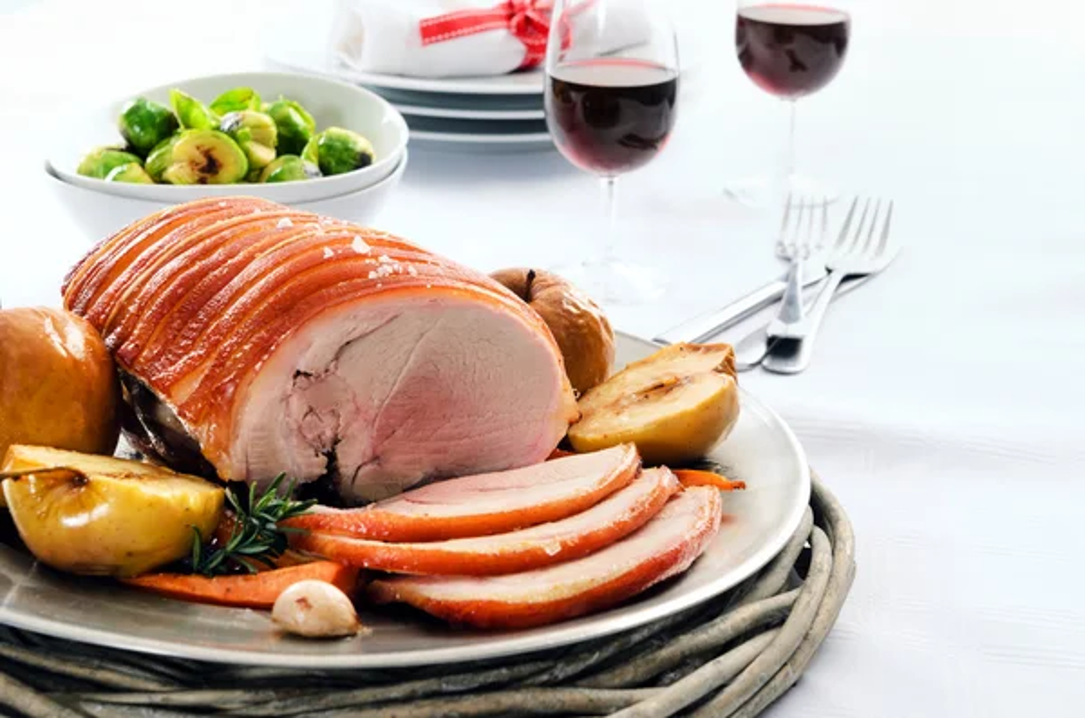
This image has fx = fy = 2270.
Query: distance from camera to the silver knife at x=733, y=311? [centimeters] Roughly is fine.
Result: 116cm
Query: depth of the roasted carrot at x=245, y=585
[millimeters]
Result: 828mm
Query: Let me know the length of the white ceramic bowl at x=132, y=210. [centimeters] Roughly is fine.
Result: 16cm
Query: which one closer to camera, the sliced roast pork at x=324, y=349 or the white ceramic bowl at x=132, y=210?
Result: the sliced roast pork
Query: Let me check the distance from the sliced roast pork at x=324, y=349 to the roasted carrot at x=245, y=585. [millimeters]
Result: 111mm
